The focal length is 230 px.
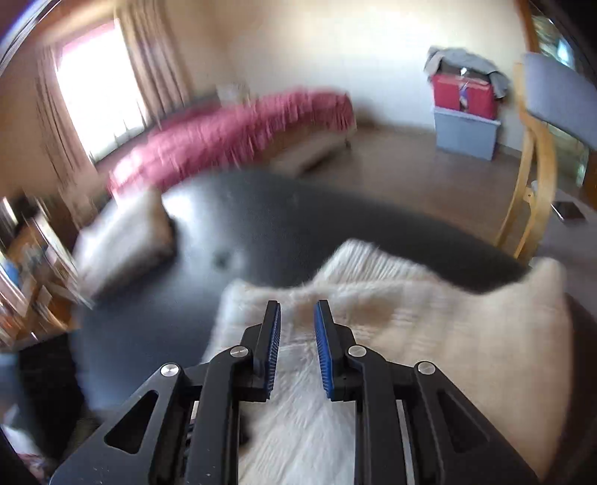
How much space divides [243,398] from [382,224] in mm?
242

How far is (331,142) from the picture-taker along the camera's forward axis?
5.039 feet

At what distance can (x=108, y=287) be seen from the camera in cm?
29.8

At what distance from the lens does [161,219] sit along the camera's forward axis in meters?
0.341

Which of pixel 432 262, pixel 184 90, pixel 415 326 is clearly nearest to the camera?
pixel 415 326

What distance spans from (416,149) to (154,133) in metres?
2.802

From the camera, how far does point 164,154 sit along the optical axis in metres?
1.044

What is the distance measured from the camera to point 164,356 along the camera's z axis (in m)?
0.195

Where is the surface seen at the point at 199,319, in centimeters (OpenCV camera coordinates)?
(-10.1, 7.5, 22.2)

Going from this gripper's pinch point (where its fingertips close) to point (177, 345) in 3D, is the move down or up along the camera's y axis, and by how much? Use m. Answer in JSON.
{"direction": "down", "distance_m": 0.064}

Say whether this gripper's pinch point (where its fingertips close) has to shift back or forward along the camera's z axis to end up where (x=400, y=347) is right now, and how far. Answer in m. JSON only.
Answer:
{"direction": "back", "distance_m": 0.021}

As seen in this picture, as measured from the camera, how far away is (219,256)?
0.291 metres

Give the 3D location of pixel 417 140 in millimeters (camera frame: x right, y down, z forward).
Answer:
(1137, -1002, 1718)

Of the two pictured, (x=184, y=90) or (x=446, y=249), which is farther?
(x=184, y=90)

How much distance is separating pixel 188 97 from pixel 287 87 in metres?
1.312

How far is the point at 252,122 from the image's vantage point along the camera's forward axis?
104.5cm

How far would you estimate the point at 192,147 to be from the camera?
92.3 centimetres

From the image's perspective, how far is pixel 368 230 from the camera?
254mm

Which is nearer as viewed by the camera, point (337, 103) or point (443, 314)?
point (443, 314)

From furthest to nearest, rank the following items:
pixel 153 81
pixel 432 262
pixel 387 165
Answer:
pixel 153 81, pixel 387 165, pixel 432 262

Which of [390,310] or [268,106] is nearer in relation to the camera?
[390,310]

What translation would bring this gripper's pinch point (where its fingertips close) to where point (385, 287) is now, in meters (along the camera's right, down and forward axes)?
(0.055, -0.013, 0.002)

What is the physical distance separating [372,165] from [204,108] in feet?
7.291

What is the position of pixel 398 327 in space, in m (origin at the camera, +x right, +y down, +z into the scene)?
(0.060, 0.045, 0.116)

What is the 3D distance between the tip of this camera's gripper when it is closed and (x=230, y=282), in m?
0.142

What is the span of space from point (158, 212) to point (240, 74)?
349.5 centimetres

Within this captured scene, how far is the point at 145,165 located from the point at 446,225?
137.3 centimetres
